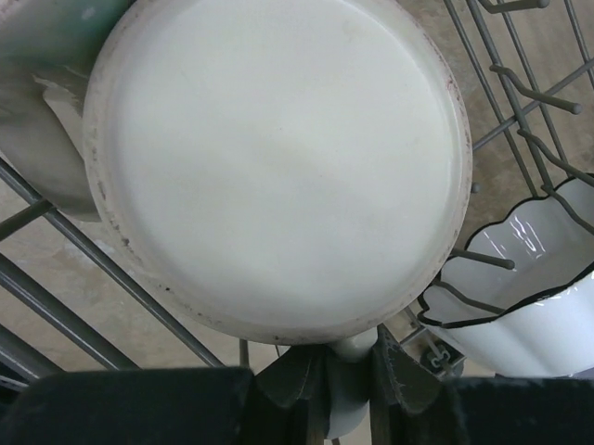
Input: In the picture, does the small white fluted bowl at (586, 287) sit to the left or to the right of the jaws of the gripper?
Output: Right.
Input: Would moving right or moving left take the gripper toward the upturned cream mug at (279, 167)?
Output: Left.
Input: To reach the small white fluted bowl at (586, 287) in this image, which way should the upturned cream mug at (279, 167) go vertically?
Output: Down.
